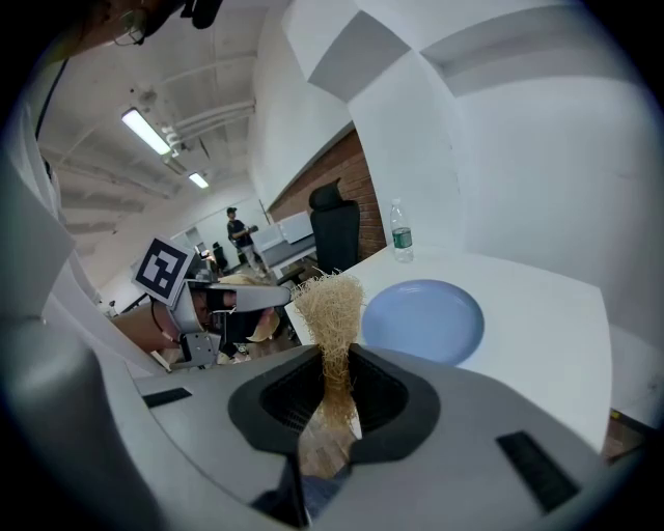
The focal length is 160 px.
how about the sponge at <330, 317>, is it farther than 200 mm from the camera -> No
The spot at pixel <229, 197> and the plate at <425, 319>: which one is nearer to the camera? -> The plate at <425, 319>
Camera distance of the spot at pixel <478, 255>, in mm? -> Roughly 412 mm
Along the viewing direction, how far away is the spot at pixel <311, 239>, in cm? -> Roughly 145.5 cm
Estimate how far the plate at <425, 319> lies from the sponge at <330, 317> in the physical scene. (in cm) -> Roughly 29.0 cm
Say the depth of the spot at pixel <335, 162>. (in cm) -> Roughly 112.3 cm
